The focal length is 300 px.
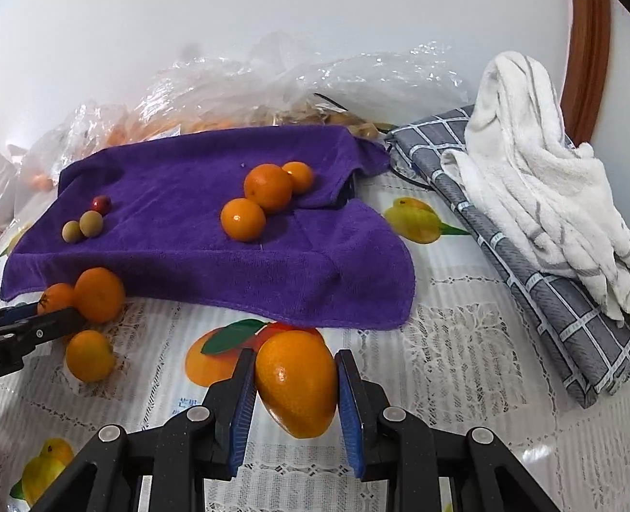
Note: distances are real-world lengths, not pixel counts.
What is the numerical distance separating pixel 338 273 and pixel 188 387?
107mm

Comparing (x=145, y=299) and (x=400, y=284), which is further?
(x=145, y=299)

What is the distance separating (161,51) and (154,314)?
0.413m

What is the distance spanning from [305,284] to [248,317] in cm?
4.5

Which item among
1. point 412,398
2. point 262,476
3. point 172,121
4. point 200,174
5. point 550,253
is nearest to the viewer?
point 262,476

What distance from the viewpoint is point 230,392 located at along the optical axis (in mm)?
80

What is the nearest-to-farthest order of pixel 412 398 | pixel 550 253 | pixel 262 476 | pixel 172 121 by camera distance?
pixel 262 476 < pixel 412 398 < pixel 550 253 < pixel 172 121

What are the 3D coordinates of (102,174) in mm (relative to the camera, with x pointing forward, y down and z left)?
(301, -113, 270)

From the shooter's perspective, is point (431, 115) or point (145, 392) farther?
point (431, 115)

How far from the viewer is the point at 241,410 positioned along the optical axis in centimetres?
7.5

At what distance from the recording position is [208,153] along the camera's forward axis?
0.323 m

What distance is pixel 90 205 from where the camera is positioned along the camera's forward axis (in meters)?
0.277

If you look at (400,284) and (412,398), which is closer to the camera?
(412,398)

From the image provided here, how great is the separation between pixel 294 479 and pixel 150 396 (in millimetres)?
95

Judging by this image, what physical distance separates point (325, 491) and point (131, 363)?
0.456ft

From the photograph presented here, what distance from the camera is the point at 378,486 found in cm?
10.8

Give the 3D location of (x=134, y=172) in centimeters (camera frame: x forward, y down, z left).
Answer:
(32.6, -11.5, 23.3)

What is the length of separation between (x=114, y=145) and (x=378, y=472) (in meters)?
0.458

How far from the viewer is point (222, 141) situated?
31.7cm

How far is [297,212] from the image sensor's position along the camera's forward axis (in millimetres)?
241

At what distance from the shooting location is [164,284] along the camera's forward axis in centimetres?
18.0

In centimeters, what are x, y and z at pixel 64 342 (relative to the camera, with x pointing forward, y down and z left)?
(16.0, 6.2, 19.3)

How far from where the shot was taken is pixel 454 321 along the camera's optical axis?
173mm
